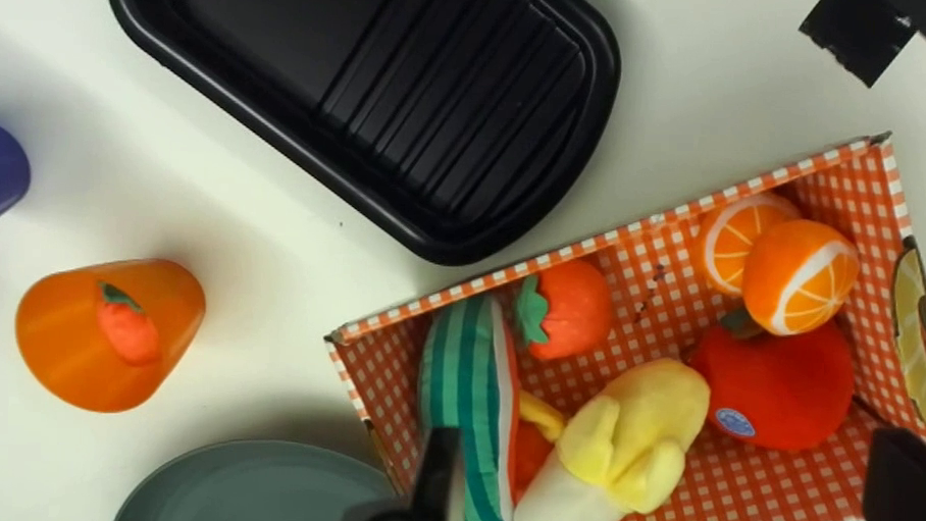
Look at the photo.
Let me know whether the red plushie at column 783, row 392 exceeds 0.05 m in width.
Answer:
yes
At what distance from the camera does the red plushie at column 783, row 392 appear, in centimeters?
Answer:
36.7
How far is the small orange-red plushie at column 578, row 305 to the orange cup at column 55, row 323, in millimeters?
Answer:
286
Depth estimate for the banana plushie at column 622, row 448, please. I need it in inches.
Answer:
14.7
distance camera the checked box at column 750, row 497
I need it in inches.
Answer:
15.8
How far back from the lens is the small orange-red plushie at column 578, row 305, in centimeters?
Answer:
39.0
